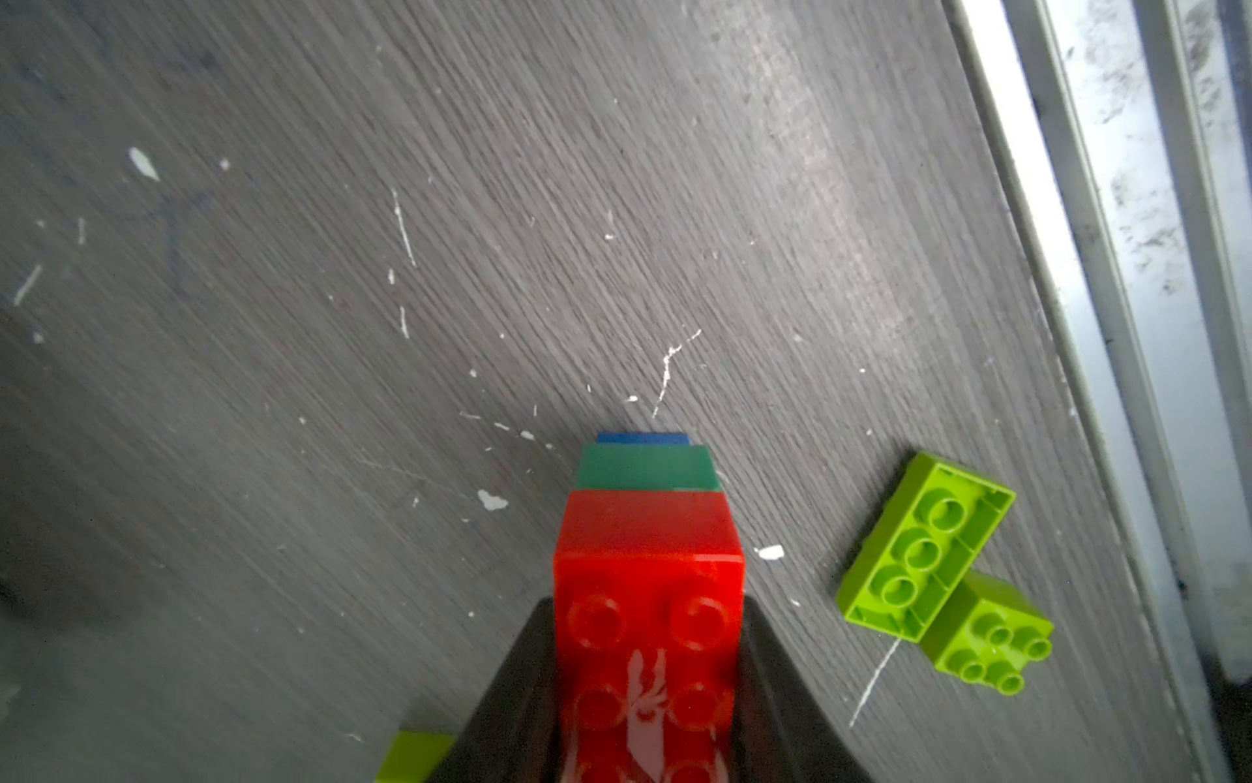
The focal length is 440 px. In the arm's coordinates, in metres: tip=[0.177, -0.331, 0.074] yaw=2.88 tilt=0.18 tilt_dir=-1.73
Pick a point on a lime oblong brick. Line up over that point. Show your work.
Lime oblong brick: pixel (945, 509)
Going straight down, the gripper lands at: (637, 624)
Error right in the image ≈ 0.108 m
Error up in the image ≈ -0.012 m (as if seen from straight overhead; perspective puts the point's pixel above the landing spot)
Image right, in the arm's axes = (cos(yaw), sin(yaw)) = (cos(2.88), sin(2.88)) = (-0.966, 0.259)
Image up, in the arm's axes = (-sin(yaw), cos(yaw)) = (-0.259, -0.966)
Move = error right × image right + error up × image up = 0.108 × (-0.966, 0.259) + (-0.012) × (-0.259, -0.966) = (-0.101, 0.040) m
New position = tip + move = (0.177, -0.331) + (-0.101, 0.040) = (0.076, -0.291) m
Distance to move = √((-0.101)² + 0.040²) = 0.109 m
Lined up before the move (within 0.02 m)? 0.109 ≥ 0.02, so no
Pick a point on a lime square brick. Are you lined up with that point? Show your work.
Lime square brick: pixel (988, 631)
Going straight down, the gripper lands at: (637, 624)
Error right in the image ≈ 0.120 m
Error up in the image ≈ -0.047 m
Image right, in the arm's axes = (cos(yaw), sin(yaw)) = (cos(2.88), sin(2.88)) = (-0.966, 0.259)
Image up, in the arm's axes = (-sin(yaw), cos(yaw)) = (-0.259, -0.966)
Move = error right × image right + error up × image up = 0.120 × (-0.966, 0.259) + (-0.047) × (-0.259, -0.966) = (-0.104, 0.076) m
New position = tip + move = (0.177, -0.331) + (-0.104, 0.076) = (0.073, -0.255) m
Distance to move = √((-0.104)² + 0.076²) = 0.129 m
Lined up (within 0.02 m)? 0.129 ≥ 0.02, so no
